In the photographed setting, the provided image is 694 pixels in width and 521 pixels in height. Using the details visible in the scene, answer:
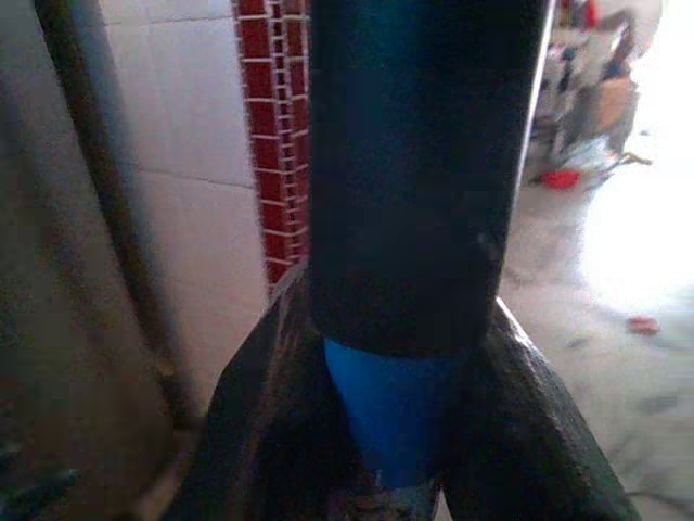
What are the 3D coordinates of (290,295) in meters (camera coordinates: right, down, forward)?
(-0.010, 0.007, 0.073)

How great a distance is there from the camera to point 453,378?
6.0 centimetres

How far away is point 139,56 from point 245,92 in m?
0.222

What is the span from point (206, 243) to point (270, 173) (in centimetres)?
23.4

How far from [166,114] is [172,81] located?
0.059 metres

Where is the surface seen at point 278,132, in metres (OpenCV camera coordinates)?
(-0.096, -0.164, 0.603)

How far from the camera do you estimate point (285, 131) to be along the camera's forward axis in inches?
23.88

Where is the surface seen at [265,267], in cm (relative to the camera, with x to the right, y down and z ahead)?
(-13.8, 2.3, 73.3)

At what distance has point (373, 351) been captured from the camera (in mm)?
56

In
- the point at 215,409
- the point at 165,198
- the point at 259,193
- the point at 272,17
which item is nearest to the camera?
the point at 215,409

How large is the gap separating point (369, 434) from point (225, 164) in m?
0.672

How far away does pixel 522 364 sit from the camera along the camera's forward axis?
0.063 meters

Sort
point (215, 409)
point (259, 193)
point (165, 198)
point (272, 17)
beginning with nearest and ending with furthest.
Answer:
point (215, 409), point (272, 17), point (259, 193), point (165, 198)

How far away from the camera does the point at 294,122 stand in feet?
2.011

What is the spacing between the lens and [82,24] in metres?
0.709

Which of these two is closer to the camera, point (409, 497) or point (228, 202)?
point (409, 497)

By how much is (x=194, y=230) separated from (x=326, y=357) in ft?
2.584

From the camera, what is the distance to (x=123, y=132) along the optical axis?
0.782m

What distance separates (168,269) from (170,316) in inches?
5.01

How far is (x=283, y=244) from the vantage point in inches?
26.91

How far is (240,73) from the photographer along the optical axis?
1.953 ft

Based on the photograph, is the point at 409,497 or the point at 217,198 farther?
the point at 217,198

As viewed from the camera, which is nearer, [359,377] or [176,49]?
[359,377]
